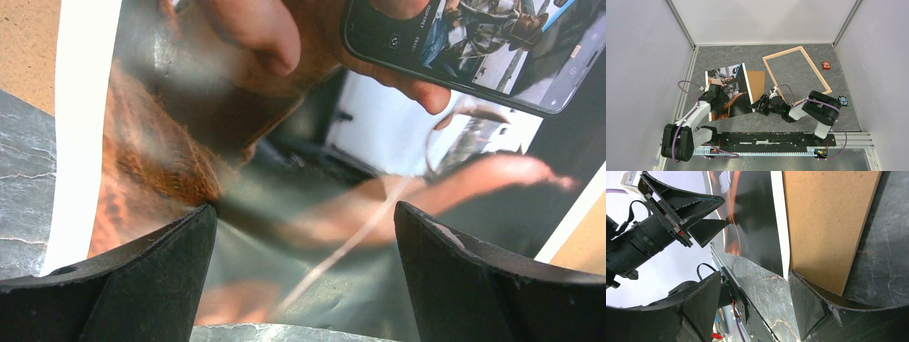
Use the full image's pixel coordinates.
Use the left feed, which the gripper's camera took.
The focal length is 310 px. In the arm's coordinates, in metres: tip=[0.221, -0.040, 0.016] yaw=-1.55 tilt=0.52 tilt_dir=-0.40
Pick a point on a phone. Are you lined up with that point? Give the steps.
Phone: pixel (457, 53)
Spot straight below the gripper: (301, 205)
Offset right in the picture ≈ 0.072 m
Offset up in the picture ≈ 0.070 m
Picture right, in the arm's axes = (cos(yaw), sin(yaw)) = (cos(-1.55), sin(-1.55)) = (0.021, -1.000)
Picture up, in the arm's axes = (-sin(yaw), cos(yaw)) = (1.000, 0.021)
Move = offset right × picture right + offset up × picture up = 0.072 × (0.021, -1.000) + 0.070 × (1.000, 0.021) = (0.072, -0.071) m
New position = tip + move = (0.221, -0.040) + (0.072, -0.071) = (0.293, -0.111) m
Length of the move = √(0.072² + (-0.071)²) = 0.101 m
Lined up (within 0.02 m)? 0.101 ≥ 0.02, so no
